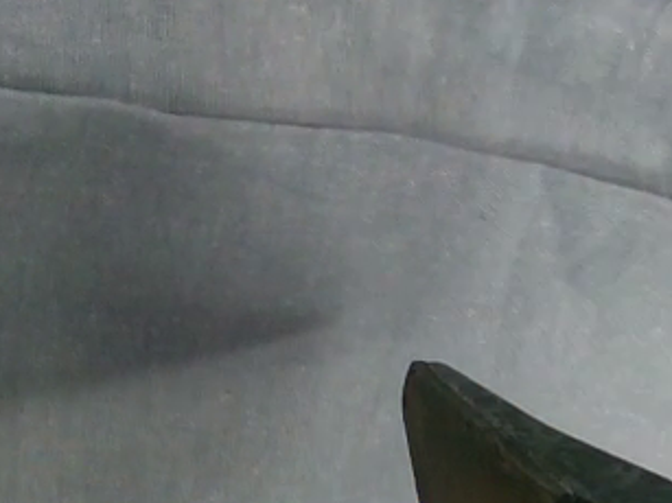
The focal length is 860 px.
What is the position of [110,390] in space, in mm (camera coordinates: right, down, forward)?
(-42, 26, 154)

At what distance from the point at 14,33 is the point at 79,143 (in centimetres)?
2.0

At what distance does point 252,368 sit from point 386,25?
67 mm

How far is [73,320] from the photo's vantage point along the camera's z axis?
145 millimetres

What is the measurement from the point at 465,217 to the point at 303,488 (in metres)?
0.066

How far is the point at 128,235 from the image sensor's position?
0.470ft

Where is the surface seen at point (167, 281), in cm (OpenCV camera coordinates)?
(-3.0, 0.5, 15.0)

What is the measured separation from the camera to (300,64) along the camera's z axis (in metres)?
0.143

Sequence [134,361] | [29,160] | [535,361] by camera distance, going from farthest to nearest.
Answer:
[535,361], [134,361], [29,160]

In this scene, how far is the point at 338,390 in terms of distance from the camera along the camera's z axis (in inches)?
6.89

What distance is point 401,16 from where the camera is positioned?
14.7 centimetres

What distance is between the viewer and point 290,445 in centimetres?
17.6

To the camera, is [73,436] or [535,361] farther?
[535,361]

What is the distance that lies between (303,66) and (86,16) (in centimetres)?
3.7

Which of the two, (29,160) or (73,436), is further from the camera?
(73,436)

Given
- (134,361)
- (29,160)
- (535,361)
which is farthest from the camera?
(535,361)

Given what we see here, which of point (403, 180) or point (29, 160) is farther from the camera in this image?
point (403, 180)

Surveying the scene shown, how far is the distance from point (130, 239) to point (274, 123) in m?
0.031

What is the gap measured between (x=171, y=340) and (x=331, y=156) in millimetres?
44

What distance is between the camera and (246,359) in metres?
0.163

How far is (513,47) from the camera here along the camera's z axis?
0.518 ft

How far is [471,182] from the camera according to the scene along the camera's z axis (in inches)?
6.56

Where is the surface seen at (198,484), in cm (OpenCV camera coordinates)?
(-2.8, 4.7, 17.0)
